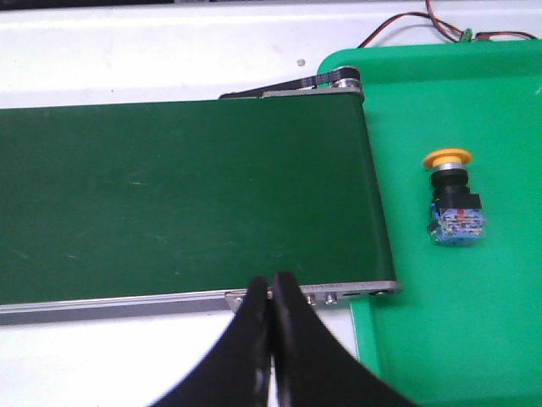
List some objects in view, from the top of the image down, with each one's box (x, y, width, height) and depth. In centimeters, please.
green tray: [320, 41, 222, 366]; 31.8 cm
dark green board: [0, 93, 395, 211]; 28.5 cm

